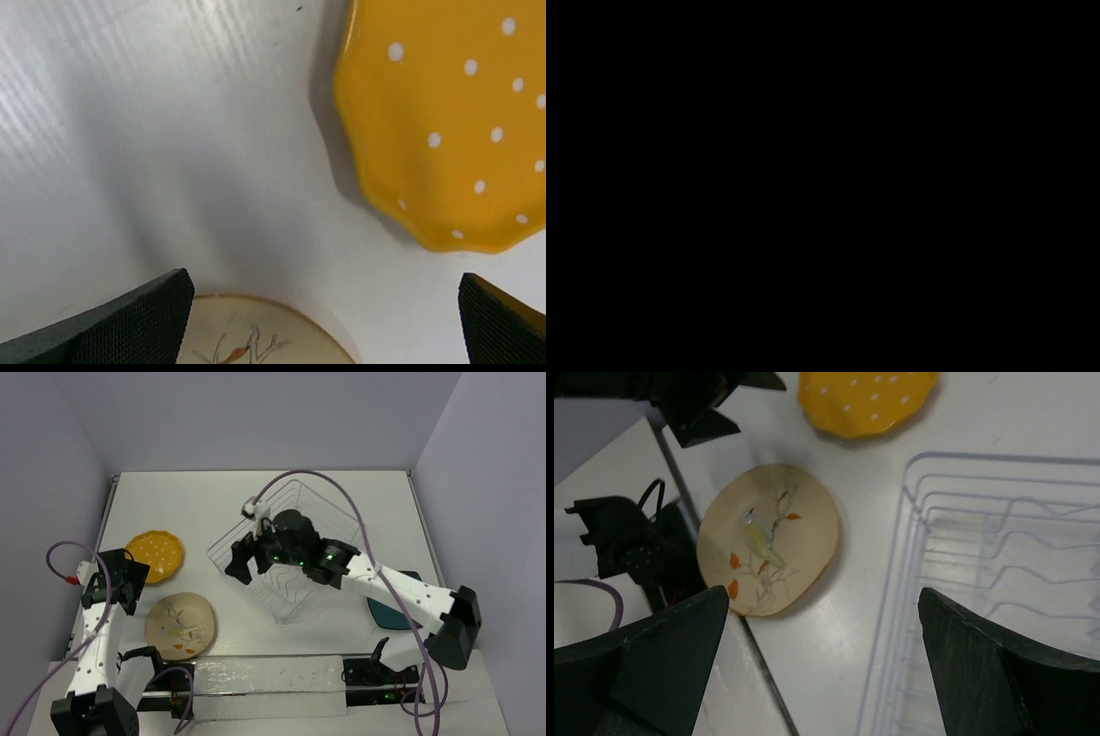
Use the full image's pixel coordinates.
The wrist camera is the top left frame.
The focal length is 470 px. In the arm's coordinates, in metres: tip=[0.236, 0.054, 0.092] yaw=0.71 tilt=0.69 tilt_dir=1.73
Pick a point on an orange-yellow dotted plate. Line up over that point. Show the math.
Orange-yellow dotted plate: at (499, 86)
Where the gripper would land: (259, 208)
Error right in the picture ≈ 0.128 m
Error up in the picture ≈ 0.056 m
Picture right, in the arm's axes = (cos(yaw), sin(yaw)) = (cos(0.71), sin(0.71)) = (0.758, 0.652)
Picture up, in the arm's axes = (-sin(yaw), cos(yaw)) = (-0.652, 0.758)
Move = error right × picture right + error up × picture up = 0.128 × (0.758, 0.652) + 0.056 × (-0.652, 0.758) = (0.061, 0.126) m
New position = tip + move = (0.236, 0.054) + (0.061, 0.126) = (0.297, 0.180) m
Length of the move = √(0.061² + 0.126²) = 0.140 m
Already lined up (within 0.02 m)? 0.140 ≥ 0.02, so no
